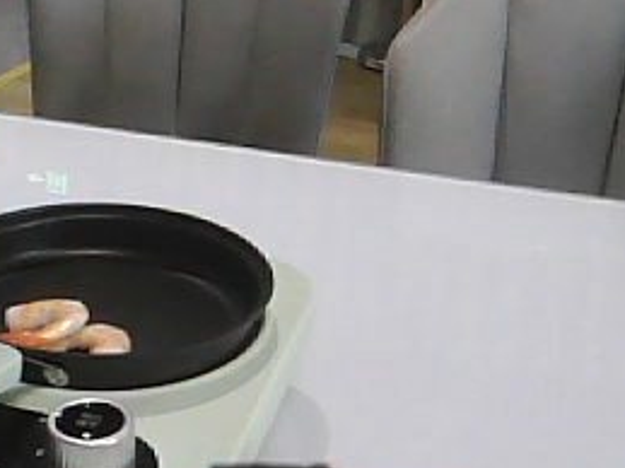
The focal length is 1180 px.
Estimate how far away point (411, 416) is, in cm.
58.7
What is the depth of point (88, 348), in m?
0.520
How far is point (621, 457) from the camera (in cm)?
56.4
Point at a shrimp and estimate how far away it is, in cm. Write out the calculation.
Location: (47, 324)
Edges: (8, 324), (85, 324)
Apparent span = 85 - 8 = 77 px
True span ≈ 3.6 cm
Distance from the camera = focal length × true span / apparent span = 1180 × 3.6 / 77 = 55.2 cm
